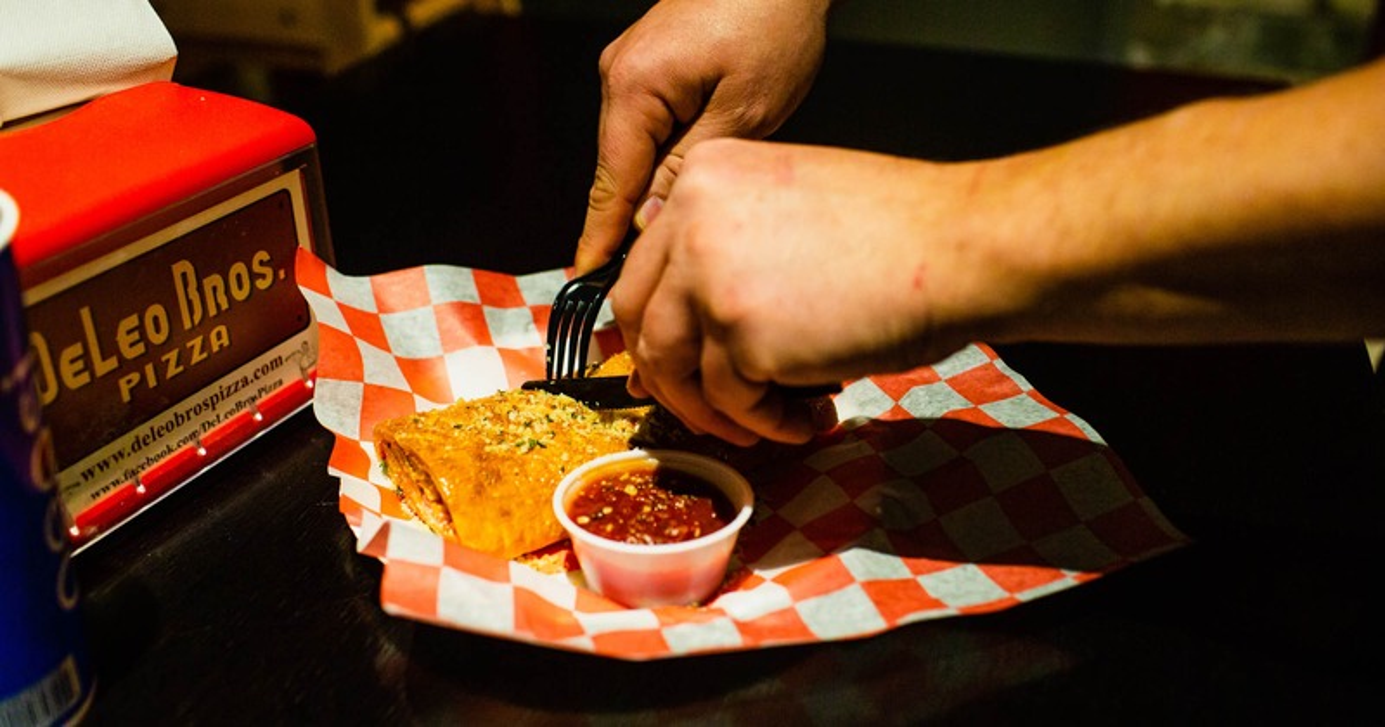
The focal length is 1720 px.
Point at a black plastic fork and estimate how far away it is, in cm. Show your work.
Pixel: (580, 315)
Edge pixels: (549, 378), (632, 229)
Size in the image = √((632 - 549)² + (378 - 229)²) = 171 px
True size ≈ 7.0 cm
Depth = focal length × true size / size in the image = 1720 × 7.0 / 171 = 70.4 cm
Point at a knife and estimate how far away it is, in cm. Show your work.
Pixel: (624, 397)
Edge pixels: (520, 386), (838, 390)
Size in the image = √((838 - 520)² + (390 - 386)²) = 318 px
True size ≈ 12.5 cm
Depth = focal length × true size / size in the image = 1720 × 12.5 / 318 = 67.6 cm
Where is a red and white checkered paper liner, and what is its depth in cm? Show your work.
Pixel: (818, 521)
Edge pixels: (319, 418), (1178, 542)
Size in the image = √((1178 - 319)² + (542 - 418)²) = 868 px
True size ≈ 31.9 cm
Depth = focal length × true size / size in the image = 1720 × 31.9 / 868 = 63.2 cm
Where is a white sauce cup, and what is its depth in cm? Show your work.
Pixel: (657, 559)
Edge pixels: (573, 544), (743, 527)
Size in the image = √((743 - 573)² + (544 - 527)²) = 171 px
True size ≈ 5.8 cm
Depth = focal length × true size / size in the image = 1720 × 5.8 / 171 = 58.3 cm
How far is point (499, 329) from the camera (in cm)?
74.7
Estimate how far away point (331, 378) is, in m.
0.668
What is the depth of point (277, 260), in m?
0.645
